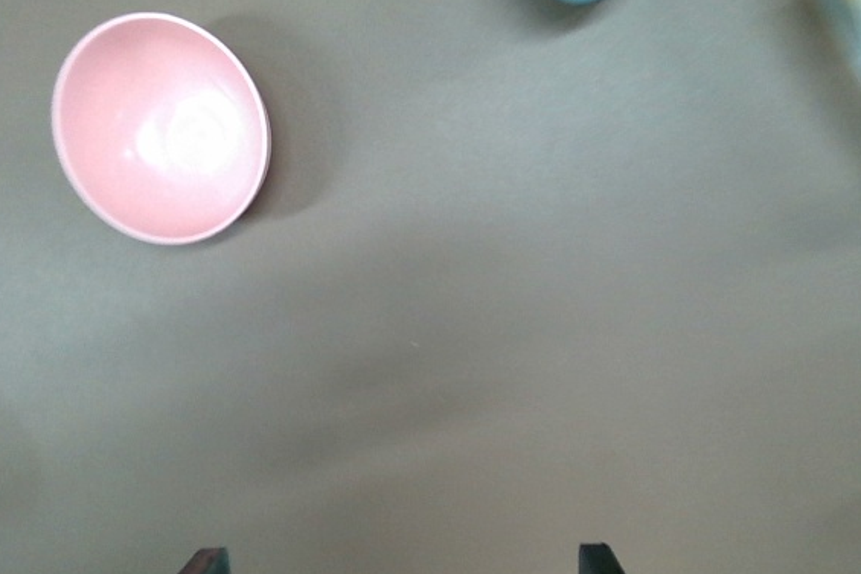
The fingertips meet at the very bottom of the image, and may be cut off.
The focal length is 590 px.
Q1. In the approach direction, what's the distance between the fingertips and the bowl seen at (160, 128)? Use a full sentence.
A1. Along where the gripper points, the separation between its tips and the bowl seen at (160, 128) is 26.1 cm.

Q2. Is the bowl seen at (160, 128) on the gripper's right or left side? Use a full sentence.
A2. Relative to the end effector, the bowl seen at (160, 128) falls on the left.

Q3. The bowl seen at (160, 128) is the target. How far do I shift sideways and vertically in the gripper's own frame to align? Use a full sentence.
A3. To center the bowl seen at (160, 128) on the tool axis, the gripper moves 18.3 cm to the left and 17.4 cm up.

